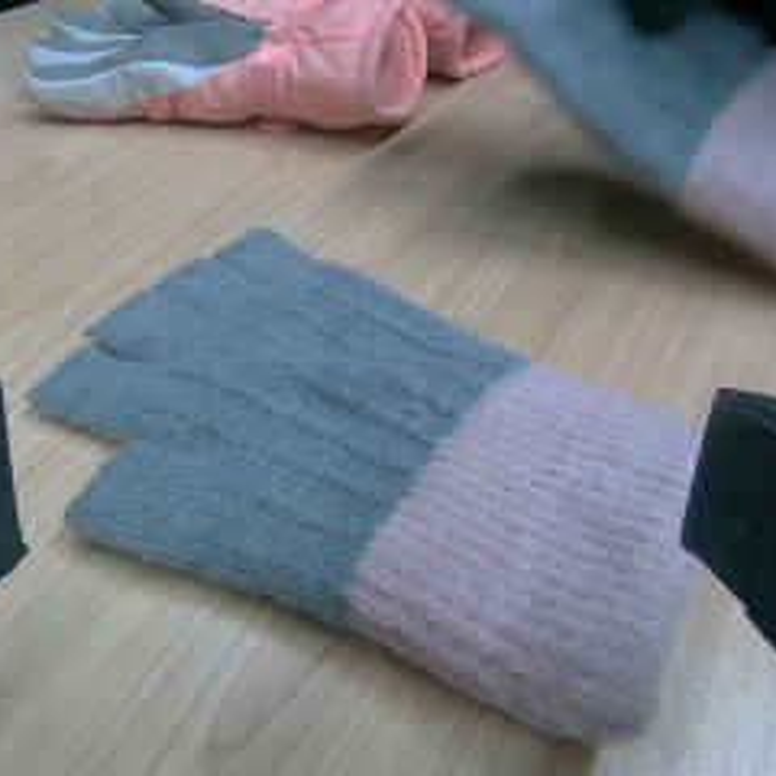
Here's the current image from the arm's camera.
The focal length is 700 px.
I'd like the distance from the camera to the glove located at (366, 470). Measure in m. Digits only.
0.152

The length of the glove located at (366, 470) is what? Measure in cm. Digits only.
15.3

